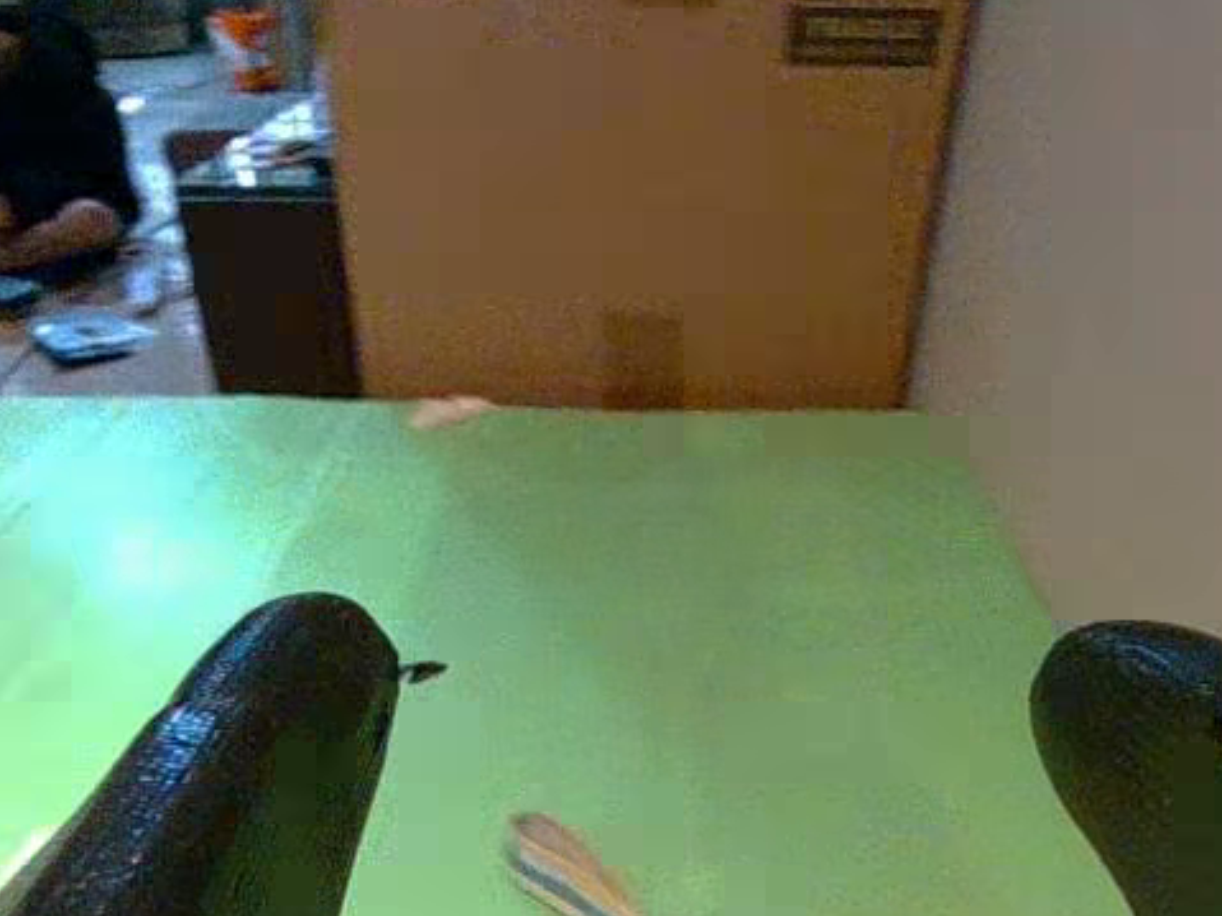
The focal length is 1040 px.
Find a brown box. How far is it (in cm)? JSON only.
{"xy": [537, 220], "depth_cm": 55.4}
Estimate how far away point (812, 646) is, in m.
0.403
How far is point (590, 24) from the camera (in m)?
0.505
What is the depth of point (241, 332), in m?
0.927
